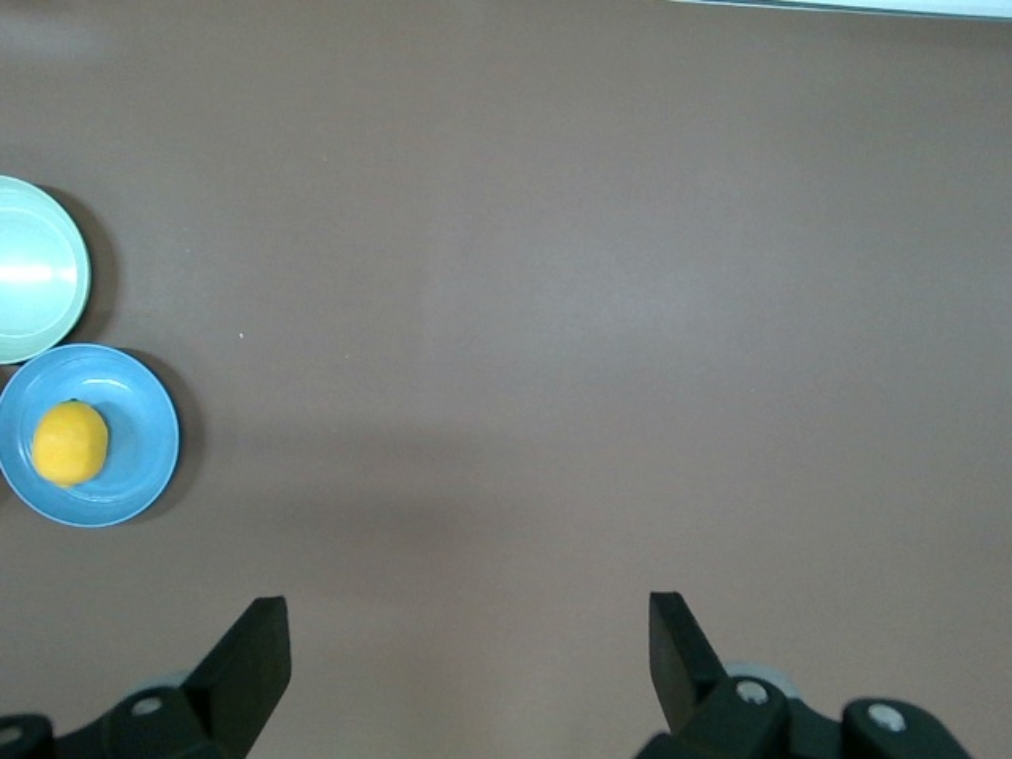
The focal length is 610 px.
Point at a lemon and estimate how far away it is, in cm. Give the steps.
Pixel: (71, 434)
Opposite edges: (69, 400), (69, 486)
Apparent size = 486 - 400 = 86 px
Real size: about 8.9 cm
Distance from the camera = focal length * real size / apparent size = 610 * 8.9 / 86 = 63.1 cm
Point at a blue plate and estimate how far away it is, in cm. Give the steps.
Pixel: (97, 375)
Opposite edges: (89, 345), (89, 525)
Apparent size = 525 - 345 = 180 px
Real size: about 19.7 cm
Distance from the camera = focal length * real size / apparent size = 610 * 19.7 / 180 = 66.8 cm
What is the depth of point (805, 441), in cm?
67.1
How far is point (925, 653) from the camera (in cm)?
68.3
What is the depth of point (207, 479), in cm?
68.2
